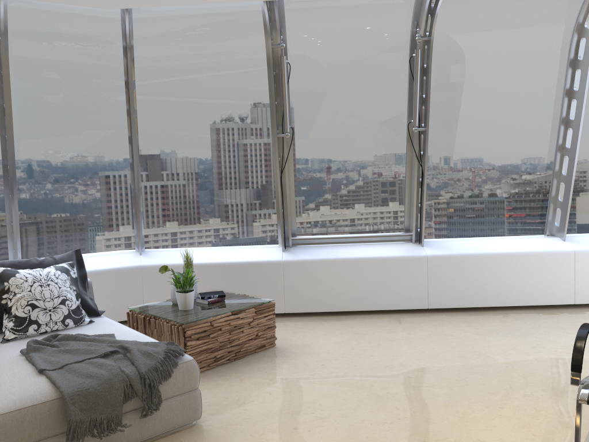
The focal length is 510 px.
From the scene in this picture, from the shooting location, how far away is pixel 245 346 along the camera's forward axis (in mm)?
4305

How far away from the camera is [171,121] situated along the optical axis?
552cm

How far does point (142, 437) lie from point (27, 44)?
3.84m

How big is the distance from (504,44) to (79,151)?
4513 millimetres

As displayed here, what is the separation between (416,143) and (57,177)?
378cm

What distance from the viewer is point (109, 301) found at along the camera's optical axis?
5402 mm

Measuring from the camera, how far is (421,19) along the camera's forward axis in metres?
4.85

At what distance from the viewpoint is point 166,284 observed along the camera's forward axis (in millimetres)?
5553

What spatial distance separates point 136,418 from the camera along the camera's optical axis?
2833mm

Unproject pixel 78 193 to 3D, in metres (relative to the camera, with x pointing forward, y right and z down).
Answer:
(5.50, -2.33, -0.30)

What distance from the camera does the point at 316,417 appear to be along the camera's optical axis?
3.15 metres

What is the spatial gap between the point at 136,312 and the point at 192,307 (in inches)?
19.9

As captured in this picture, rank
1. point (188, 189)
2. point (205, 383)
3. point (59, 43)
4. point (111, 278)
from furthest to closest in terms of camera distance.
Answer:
point (188, 189) → point (111, 278) → point (59, 43) → point (205, 383)

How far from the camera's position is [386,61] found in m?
5.25

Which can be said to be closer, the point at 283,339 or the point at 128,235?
the point at 283,339

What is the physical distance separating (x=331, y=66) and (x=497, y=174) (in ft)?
7.18

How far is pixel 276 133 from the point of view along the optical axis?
5218 mm

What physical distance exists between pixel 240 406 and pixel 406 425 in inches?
42.3

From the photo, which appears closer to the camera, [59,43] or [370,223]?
[59,43]

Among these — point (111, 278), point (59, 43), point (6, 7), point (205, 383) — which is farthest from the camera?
point (111, 278)

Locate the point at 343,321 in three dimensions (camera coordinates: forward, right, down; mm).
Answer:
(5304, 511, 1044)

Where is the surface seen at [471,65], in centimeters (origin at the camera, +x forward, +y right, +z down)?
(525, 183, -159)
